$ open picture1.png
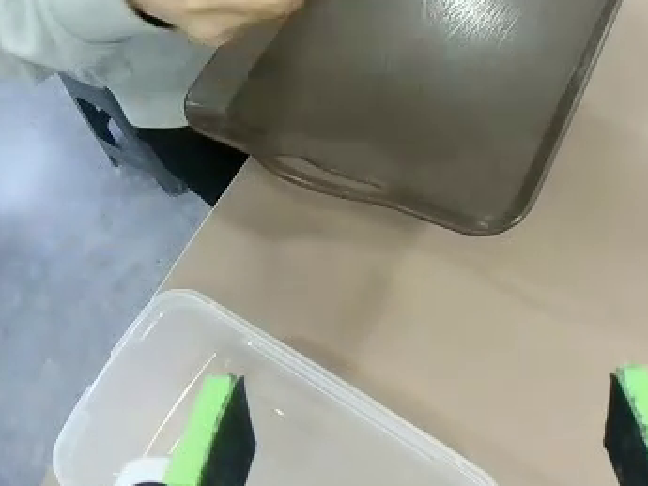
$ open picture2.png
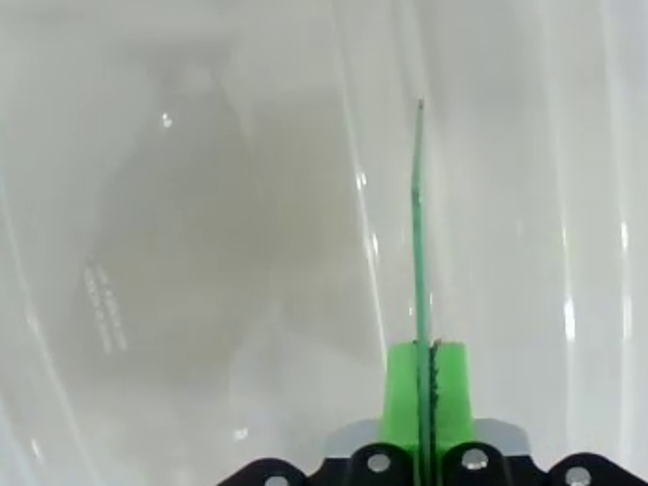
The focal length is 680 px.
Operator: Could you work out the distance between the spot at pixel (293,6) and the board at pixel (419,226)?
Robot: 8.5 centimeters
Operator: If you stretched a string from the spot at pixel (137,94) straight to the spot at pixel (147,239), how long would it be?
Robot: 4.5 centimeters
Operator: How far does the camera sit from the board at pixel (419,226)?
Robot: 23.0 centimeters
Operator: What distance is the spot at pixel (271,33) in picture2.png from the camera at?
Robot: 20.3 centimeters
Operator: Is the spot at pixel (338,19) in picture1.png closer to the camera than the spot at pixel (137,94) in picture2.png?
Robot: no
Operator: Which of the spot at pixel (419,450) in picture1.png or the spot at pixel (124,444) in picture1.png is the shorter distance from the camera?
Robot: the spot at pixel (419,450) in picture1.png
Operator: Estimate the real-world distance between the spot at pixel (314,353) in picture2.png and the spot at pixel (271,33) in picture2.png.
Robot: 10.8 centimeters
